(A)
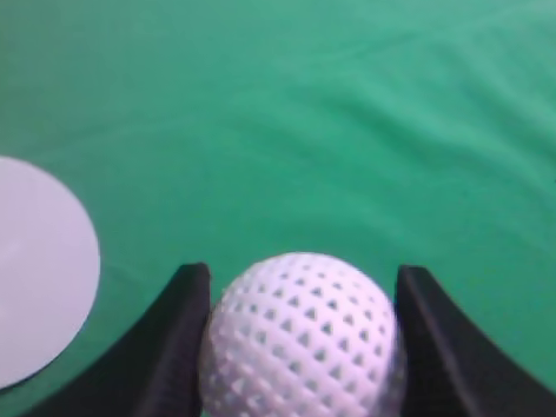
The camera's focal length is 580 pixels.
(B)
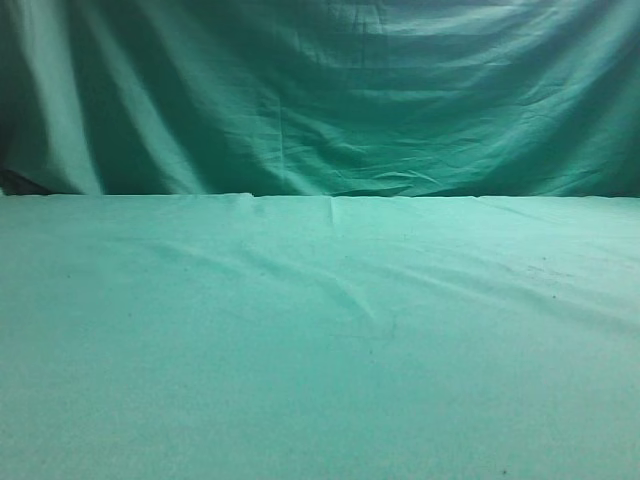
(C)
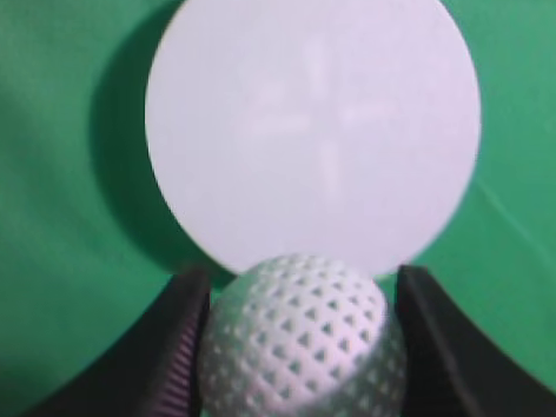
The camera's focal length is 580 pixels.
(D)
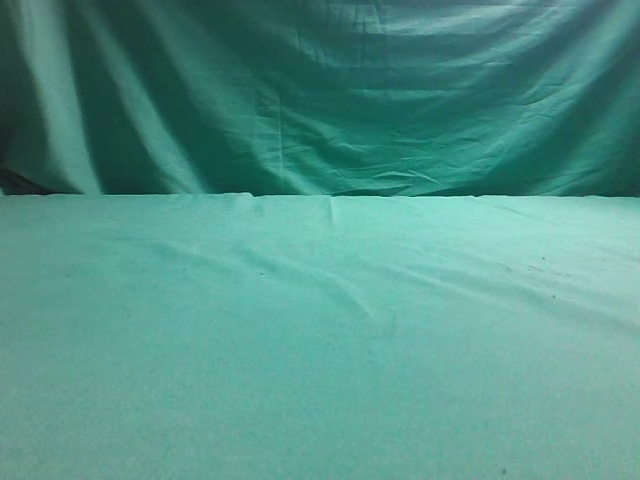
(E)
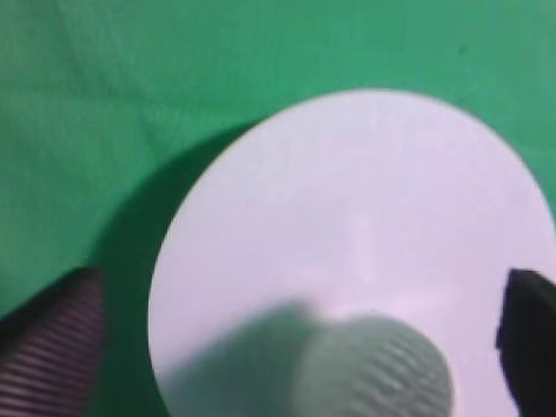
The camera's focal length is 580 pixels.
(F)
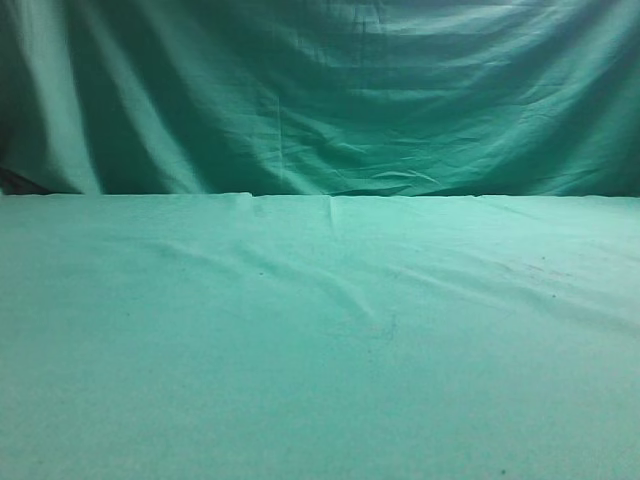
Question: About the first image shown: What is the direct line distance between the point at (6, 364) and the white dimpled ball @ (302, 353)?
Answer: about 253 mm

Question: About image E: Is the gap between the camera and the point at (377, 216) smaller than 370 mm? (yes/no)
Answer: yes

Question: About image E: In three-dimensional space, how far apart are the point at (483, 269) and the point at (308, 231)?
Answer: about 54 mm

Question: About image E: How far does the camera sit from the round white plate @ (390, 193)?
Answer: about 164 mm

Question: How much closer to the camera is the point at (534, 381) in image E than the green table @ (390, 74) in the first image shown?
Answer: 243 mm

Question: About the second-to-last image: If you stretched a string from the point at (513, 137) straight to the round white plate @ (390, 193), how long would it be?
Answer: about 43 mm

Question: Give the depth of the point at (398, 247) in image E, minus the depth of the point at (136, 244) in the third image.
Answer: -44 mm

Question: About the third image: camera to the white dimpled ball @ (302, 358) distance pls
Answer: about 92 mm

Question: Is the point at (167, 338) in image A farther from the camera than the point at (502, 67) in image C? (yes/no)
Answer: no

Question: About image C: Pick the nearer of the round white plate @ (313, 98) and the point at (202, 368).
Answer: the point at (202, 368)

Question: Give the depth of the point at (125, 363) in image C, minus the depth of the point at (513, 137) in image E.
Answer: -88 mm

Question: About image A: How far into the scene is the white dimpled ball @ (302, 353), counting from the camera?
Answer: about 91 mm

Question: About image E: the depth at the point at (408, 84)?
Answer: about 168 mm

